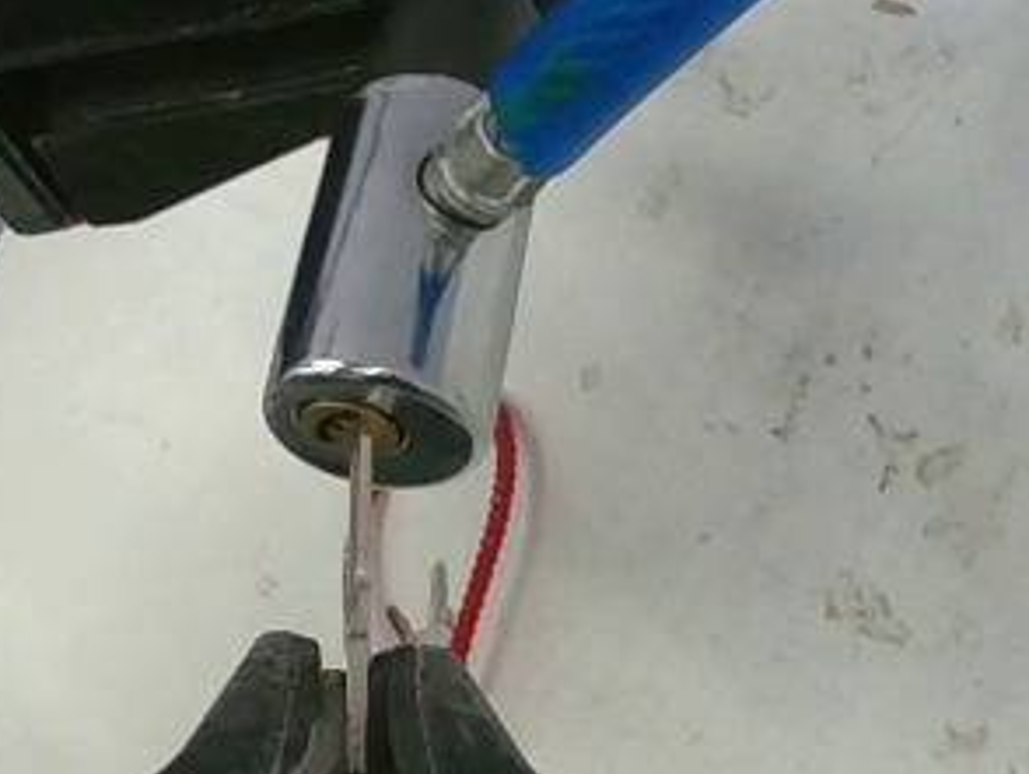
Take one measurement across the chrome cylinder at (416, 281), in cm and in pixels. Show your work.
Real size ≈ 2.4 cm
Endpoints: (303, 253), (517, 306)
Size in the image = √((517 - 303)² + (306 - 253)²) = 220 px
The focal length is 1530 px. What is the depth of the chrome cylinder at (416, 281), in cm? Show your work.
Distance from the camera = focal length × real size / size in the image = 1530 × 2.4 / 220 = 16.7 cm
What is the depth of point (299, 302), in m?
0.165
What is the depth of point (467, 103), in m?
0.170
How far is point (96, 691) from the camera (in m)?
0.510
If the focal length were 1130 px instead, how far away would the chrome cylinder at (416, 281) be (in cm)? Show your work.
Distance from the camera = focal length × real size / size in the image = 1130 × 2.4 / 220 = 12.3 cm
